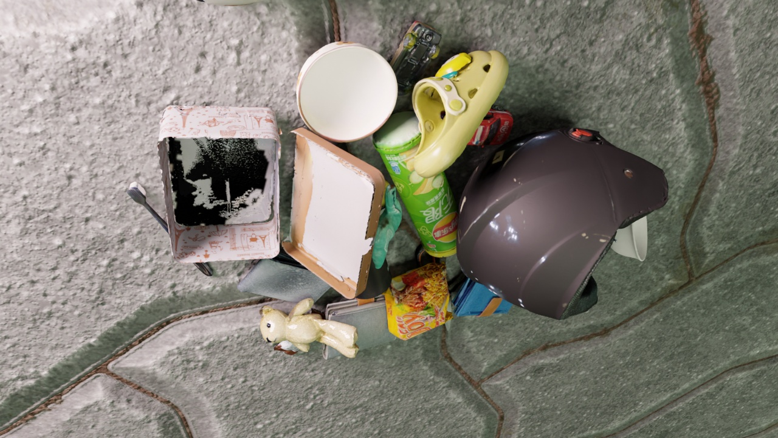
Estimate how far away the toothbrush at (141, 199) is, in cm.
71.7
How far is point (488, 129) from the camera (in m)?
0.71
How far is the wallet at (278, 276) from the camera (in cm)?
80.3
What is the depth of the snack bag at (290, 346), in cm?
89.3
